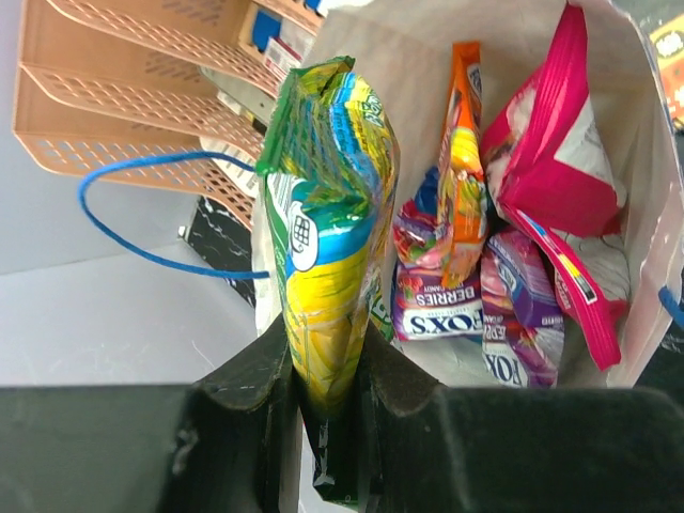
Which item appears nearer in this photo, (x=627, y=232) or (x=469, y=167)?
(x=469, y=167)

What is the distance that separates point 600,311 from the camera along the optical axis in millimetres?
196

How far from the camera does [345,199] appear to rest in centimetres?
6.8

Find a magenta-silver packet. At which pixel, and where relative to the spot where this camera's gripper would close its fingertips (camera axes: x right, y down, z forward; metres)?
(555, 160), offset (0.117, -0.070, 0.067)

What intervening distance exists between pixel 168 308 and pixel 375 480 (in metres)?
0.647

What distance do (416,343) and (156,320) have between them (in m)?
0.399

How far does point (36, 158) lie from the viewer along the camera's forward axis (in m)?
0.444

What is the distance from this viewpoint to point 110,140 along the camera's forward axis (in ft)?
1.802

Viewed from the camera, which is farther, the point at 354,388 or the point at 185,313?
the point at 185,313

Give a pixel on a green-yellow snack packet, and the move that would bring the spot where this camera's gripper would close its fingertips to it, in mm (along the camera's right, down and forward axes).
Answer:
(325, 214), offset (0, -26, -82)

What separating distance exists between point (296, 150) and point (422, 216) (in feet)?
1.136

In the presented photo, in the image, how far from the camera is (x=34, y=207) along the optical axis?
21.52 inches

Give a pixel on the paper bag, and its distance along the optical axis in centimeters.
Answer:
(417, 64), 32.3 centimeters

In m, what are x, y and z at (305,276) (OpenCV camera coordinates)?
(-0.005, 0.003, 0.073)

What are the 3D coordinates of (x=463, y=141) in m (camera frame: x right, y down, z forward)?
(0.086, -0.078, 0.278)

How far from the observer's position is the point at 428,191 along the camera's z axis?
1.372 ft

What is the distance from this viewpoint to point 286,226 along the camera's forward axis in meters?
0.072

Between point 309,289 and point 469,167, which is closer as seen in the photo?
point 309,289

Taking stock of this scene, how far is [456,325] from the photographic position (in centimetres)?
38.5

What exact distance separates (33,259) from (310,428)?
0.651 m

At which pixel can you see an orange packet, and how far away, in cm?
[465, 160], 27.1 cm
